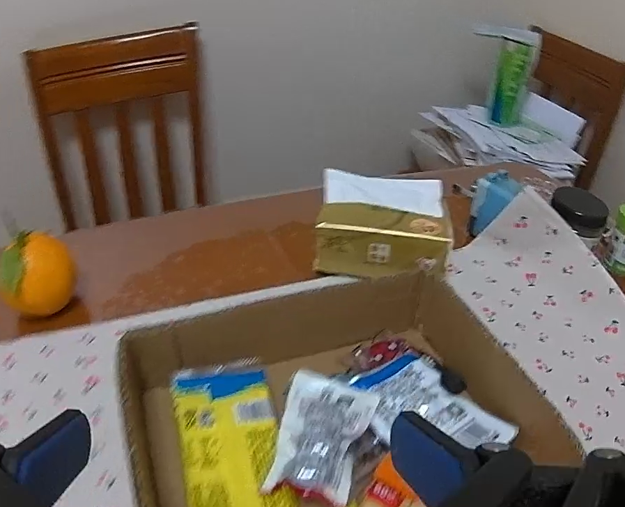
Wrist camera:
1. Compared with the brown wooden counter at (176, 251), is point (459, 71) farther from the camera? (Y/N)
Y
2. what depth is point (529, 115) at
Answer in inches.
It's 53.5 in away.
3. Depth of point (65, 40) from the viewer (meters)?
The camera is 0.979 m from point (65, 40).
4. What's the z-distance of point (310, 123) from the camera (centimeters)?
That's 133.5 cm.
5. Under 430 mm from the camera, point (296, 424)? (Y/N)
Y
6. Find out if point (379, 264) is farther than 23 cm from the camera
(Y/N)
Y
